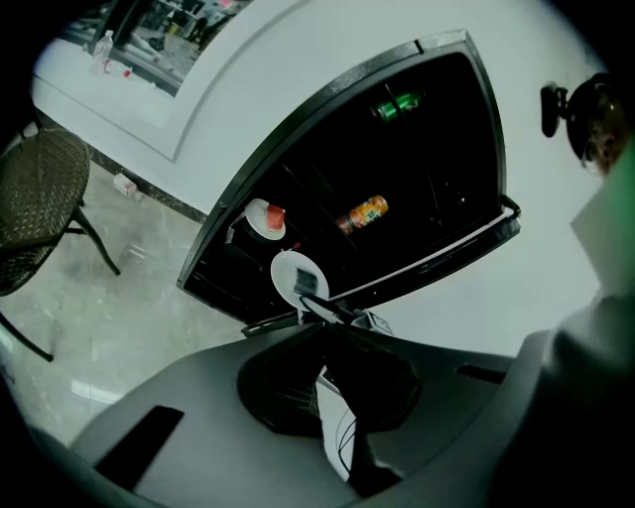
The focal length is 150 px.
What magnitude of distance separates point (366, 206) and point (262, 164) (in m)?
0.302

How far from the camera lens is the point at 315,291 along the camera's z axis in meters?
0.314

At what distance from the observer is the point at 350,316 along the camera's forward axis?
25.3cm

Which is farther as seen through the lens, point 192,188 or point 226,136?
point 192,188

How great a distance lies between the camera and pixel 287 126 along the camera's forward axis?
0.161 m

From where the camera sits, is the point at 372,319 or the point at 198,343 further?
the point at 198,343

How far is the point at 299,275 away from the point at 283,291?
0.176 feet

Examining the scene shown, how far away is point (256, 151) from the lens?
7.21 inches

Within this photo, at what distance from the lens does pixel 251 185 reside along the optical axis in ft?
0.700

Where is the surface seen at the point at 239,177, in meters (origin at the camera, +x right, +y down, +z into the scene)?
(-0.129, -0.120, 0.207)

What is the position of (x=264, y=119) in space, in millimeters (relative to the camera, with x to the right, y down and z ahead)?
(-180, -430, 371)

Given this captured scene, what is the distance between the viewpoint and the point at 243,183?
212mm

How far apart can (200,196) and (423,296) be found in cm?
89.7

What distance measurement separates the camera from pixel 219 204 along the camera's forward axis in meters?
0.234

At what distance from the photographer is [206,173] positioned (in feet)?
1.558

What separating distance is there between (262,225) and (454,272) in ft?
1.649

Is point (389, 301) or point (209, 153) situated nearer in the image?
point (389, 301)

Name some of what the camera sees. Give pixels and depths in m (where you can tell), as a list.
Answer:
- small green glow (400, 101)
- orange container (363, 213): 0.411 m
